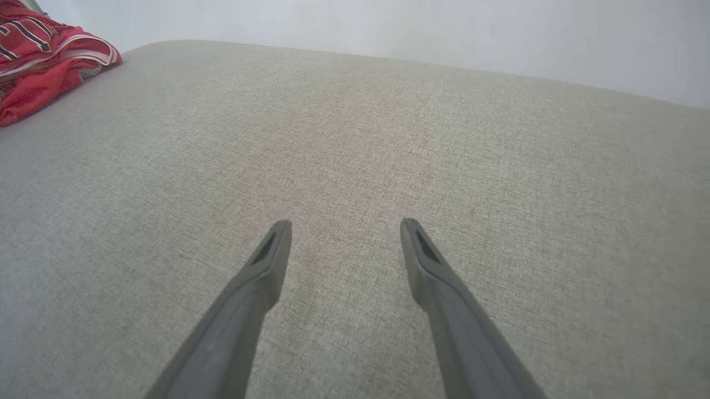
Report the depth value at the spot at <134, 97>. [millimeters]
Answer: Approx. 279 millimeters
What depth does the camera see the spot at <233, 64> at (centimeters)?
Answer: Approx. 31.6 centimeters
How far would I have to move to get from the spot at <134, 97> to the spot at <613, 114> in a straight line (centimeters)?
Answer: Approx. 44.9 centimeters
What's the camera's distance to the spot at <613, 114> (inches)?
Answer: Approx. 8.2 inches
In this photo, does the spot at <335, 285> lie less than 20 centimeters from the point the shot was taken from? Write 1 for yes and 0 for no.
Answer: 1
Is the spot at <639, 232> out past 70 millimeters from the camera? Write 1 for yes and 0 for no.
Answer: 1
